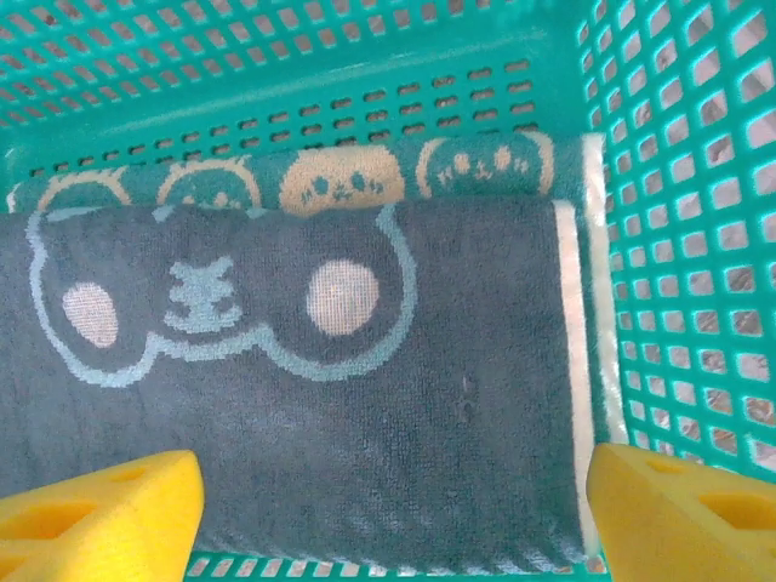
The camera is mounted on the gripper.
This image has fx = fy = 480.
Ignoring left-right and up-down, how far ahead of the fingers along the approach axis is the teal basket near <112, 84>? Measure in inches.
Approximately 6.2in
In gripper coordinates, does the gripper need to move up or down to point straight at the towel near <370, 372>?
Down
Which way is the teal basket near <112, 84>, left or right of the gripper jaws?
Left
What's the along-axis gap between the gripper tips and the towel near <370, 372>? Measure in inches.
Approximately 2.7in
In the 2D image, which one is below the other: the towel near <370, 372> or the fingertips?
The fingertips
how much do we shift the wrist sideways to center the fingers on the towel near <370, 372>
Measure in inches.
0.3in left
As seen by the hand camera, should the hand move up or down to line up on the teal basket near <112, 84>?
Up
